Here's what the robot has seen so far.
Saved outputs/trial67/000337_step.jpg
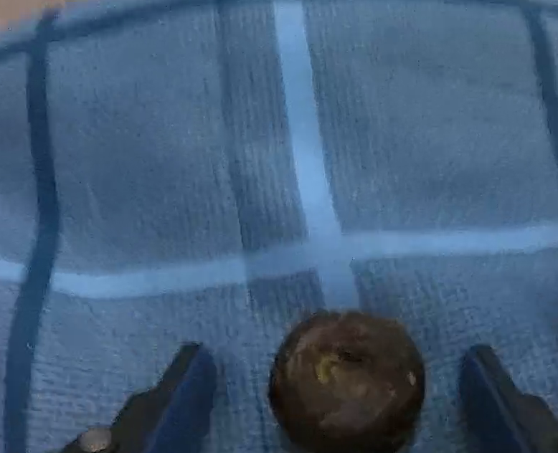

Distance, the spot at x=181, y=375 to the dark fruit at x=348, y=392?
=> I get 4.0 centimeters.
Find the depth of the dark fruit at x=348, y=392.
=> Depth: 9.8 centimeters.
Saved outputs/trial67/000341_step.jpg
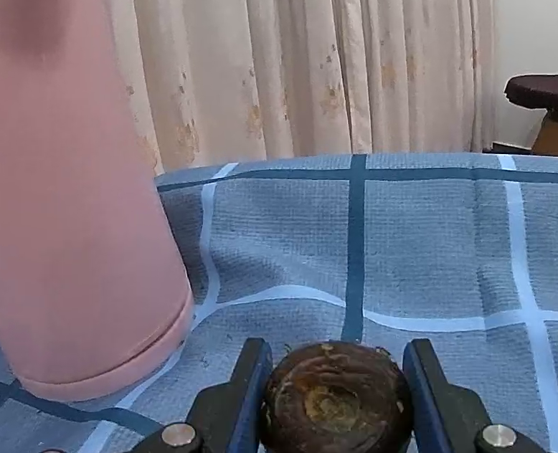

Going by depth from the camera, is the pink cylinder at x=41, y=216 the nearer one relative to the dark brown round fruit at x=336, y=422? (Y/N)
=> N.
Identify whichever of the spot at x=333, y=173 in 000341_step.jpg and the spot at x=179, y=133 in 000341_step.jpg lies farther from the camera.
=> The spot at x=179, y=133 in 000341_step.jpg, I'd say.
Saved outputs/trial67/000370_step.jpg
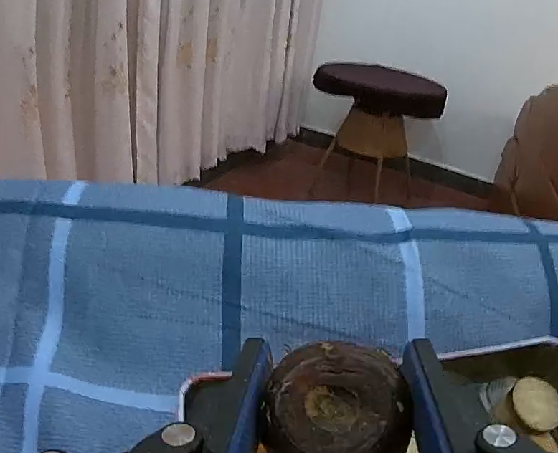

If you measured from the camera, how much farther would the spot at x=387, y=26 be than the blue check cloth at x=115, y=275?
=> The spot at x=387, y=26 sits 196.7 centimeters further back.
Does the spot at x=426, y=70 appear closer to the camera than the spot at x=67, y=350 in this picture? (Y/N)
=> N.
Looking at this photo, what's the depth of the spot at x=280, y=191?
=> Maybe 204.2 centimeters.
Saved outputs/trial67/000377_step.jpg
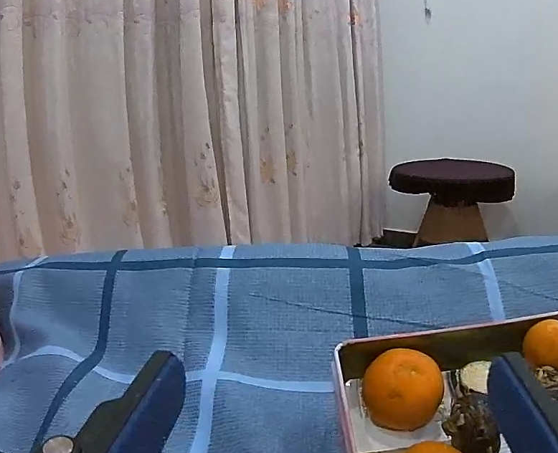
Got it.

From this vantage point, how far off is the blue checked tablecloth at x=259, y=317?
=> About 32.6 centimeters from the camera.
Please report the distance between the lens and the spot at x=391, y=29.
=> Roughly 239.9 centimeters.
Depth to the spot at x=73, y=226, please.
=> Approximately 112.1 centimeters.
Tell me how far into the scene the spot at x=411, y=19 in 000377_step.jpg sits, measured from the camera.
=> Somewhere near 231.4 centimeters.
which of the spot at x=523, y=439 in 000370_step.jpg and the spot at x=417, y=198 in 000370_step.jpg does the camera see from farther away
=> The spot at x=417, y=198 in 000370_step.jpg is farther.
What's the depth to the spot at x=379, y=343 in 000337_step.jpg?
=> It's about 10.5 centimeters away.
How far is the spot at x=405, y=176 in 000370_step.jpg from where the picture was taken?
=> It's about 235.1 centimeters away.
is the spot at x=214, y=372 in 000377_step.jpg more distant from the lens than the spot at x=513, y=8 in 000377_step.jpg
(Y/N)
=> N.
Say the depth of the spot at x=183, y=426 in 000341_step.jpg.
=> Depth: 8.1 centimeters.
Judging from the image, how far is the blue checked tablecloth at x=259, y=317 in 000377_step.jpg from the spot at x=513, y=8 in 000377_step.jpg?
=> About 242.7 centimeters, straight-line.
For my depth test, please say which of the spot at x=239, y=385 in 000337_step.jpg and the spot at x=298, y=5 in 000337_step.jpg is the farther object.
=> It would be the spot at x=298, y=5 in 000337_step.jpg.
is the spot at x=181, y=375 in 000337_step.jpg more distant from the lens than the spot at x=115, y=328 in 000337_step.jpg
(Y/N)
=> N.
